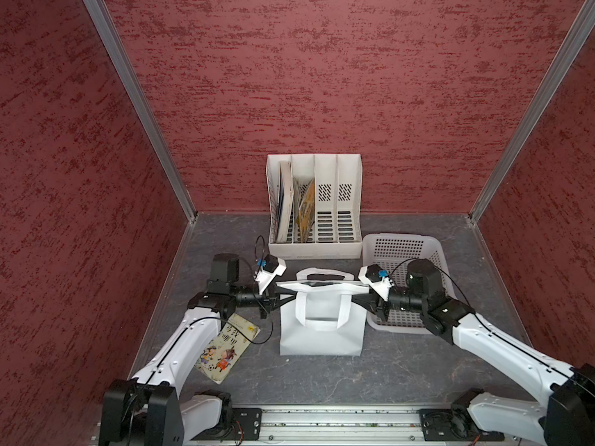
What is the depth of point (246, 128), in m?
0.971
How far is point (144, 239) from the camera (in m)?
0.945
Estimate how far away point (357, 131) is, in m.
0.982
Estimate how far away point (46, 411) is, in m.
0.613
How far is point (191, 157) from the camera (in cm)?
106.2
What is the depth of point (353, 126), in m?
0.966
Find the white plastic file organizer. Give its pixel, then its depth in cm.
(311, 199), 104.1 cm
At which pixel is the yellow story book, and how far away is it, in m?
(304, 194), 0.967 m
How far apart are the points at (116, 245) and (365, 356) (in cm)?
76.6
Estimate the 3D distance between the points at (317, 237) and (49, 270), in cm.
77.8
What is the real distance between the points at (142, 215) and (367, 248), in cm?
73.2
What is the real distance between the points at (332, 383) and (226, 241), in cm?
64.7
